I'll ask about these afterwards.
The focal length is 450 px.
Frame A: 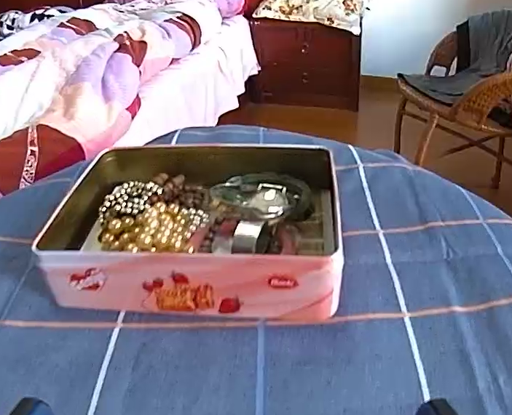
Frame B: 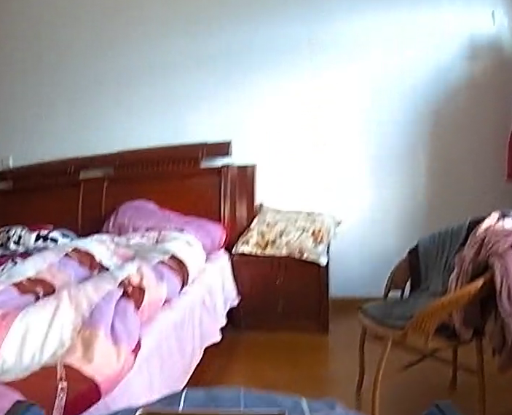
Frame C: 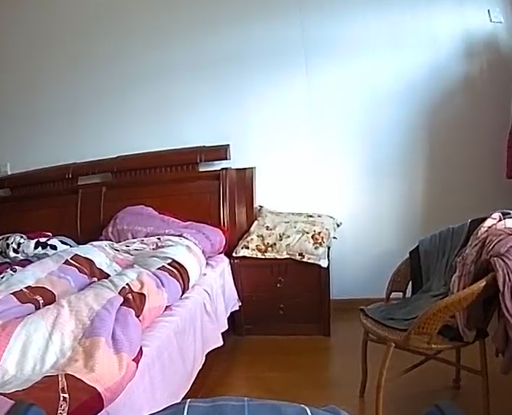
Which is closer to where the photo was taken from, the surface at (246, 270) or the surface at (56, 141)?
The surface at (246, 270)
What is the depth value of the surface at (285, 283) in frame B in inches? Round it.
93 inches
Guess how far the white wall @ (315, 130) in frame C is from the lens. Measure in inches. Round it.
105 inches
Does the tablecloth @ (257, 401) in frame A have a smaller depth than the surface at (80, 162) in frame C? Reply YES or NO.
YES
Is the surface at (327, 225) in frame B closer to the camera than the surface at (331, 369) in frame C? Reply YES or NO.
NO
